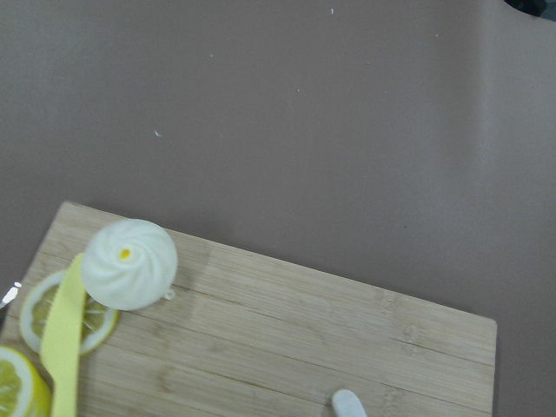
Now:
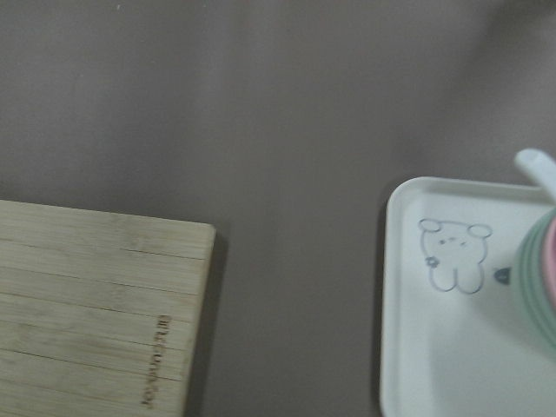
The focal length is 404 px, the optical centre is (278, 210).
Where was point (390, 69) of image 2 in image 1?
out of view
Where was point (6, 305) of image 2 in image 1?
[244, 398]
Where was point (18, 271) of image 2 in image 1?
[257, 350]
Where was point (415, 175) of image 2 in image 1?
out of view
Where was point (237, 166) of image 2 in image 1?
[504, 246]
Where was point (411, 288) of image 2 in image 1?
out of view
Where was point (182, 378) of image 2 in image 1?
out of view
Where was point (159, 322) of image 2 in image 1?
out of view
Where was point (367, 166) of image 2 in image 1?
out of view
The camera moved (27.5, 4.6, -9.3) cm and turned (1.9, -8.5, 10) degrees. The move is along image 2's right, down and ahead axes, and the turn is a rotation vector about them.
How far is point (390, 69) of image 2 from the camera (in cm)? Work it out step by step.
Match in image 1: out of view, so can't triangulate
Depth by eye ≈ 41.8 cm
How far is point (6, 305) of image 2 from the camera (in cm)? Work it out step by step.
Match in image 1: (244, 398)
Lens distortion: small
With the camera's turn undone = (244, 398) rotated by (-1.9, 8.5, -10) degrees = (339, 413)
Disparity in x = 339 - 6 = 333 px
Pixels from centre = 339 - 278 = 61 px
Depth = (focal length * move right - pixels from centre * move ahead) / disparity = (404 * 27.5 - 61 * (-9.3)) / 333 = (11110 - (-567.3)) / 333 = 11677.3 / 333 = 35.1 cm
